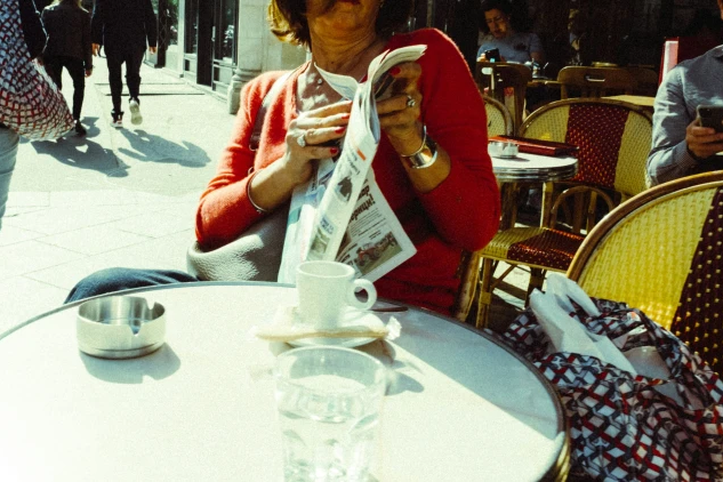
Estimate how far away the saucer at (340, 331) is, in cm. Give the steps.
Edge pixels: (282, 327), (398, 327)
True span ≈ 19.1 cm
Span in pixels = 398 - 282 = 116 px
Focal length ≈ 760 px
Depth = focal length * true span / span in pixels = 760 * 19.1 / 116 = 125.1 cm
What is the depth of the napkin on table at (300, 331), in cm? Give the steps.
Edge pixels: (258, 328), (400, 324)
True span ≈ 22.7 cm
Span in pixels = sqrt((400 - 258)^2 + (328 - 324)^2) = 142 px
Depth = focal length * true span / span in pixels = 760 * 22.7 / 142 = 121.5 cm
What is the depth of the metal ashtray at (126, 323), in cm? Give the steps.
Edge pixels: (75, 327), (166, 327)
True span ≈ 13.7 cm
Span in pixels = 166 - 75 = 91 px
Depth = focal length * true span / span in pixels = 760 * 13.7 / 91 = 114.4 cm
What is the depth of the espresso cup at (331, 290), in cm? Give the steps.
Edge pixels: (297, 294), (376, 294)
True span ≈ 12.6 cm
Span in pixels = 376 - 297 = 79 px
Depth = focal length * true span / span in pixels = 760 * 12.6 / 79 = 121.2 cm
